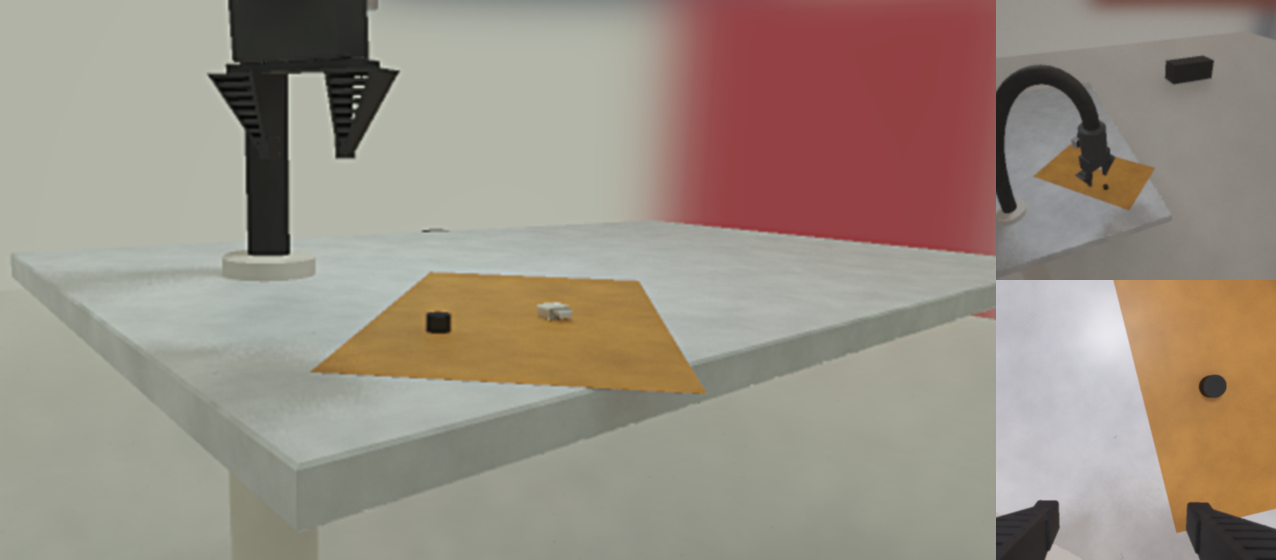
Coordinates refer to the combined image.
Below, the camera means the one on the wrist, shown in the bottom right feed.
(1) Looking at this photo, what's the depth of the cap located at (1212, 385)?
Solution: About 20.9 centimetres
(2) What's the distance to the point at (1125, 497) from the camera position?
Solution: About 22.6 centimetres
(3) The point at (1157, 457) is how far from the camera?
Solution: About 22.5 centimetres
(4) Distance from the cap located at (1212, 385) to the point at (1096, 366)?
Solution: About 9.1 centimetres
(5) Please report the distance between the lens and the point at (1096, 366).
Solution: About 21.3 centimetres
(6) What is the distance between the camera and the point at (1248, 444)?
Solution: About 22.9 centimetres
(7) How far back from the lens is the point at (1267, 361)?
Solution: About 22.2 centimetres
